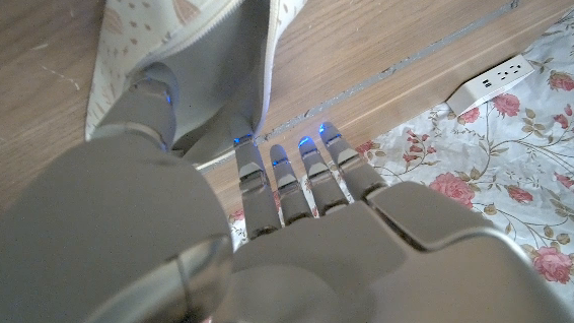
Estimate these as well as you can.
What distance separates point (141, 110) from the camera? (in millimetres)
81
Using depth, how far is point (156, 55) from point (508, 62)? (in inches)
25.1
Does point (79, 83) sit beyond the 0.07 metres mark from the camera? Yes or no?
yes
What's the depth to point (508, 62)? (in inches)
17.9
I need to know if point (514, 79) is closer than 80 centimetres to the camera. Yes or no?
yes
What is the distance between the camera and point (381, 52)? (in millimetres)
243
